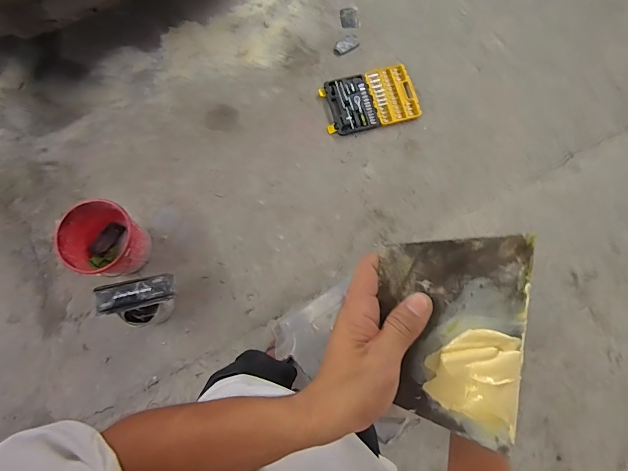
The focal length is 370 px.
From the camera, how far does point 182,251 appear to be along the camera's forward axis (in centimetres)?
156.8

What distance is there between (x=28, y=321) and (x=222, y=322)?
2.529ft

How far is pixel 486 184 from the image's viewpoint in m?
1.674

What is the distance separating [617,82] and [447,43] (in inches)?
31.34

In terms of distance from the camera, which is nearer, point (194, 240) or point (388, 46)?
point (194, 240)

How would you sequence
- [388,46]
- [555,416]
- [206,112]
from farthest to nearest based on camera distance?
[388,46] → [206,112] → [555,416]

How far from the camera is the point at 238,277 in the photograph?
1.523m

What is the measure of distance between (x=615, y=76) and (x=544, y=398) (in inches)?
58.88

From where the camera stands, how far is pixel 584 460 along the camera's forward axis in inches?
53.86

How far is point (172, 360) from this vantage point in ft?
4.839

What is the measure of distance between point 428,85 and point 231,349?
1.500 metres

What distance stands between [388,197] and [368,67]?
65.3 cm

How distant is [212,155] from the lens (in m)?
1.615

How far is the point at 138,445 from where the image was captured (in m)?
0.321

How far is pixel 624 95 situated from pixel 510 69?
51.5 cm

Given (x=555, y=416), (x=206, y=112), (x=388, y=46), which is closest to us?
(x=555, y=416)

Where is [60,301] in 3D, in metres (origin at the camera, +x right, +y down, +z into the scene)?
(-1.037, 0.271, 1.483)

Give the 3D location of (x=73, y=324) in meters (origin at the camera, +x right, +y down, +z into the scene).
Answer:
(-0.969, 0.357, 1.462)

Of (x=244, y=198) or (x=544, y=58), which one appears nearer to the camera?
(x=244, y=198)

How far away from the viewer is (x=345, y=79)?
68.61 inches

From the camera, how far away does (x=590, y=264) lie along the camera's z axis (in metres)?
1.568

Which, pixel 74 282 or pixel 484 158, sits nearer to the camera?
pixel 74 282

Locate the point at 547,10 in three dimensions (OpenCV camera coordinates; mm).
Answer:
(1162, -1120, 1840)
